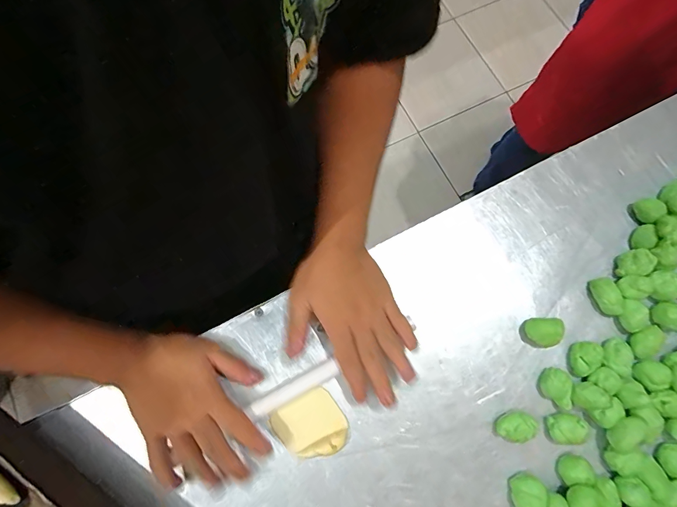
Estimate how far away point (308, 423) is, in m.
0.372
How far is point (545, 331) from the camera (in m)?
0.392
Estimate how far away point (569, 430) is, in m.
0.368
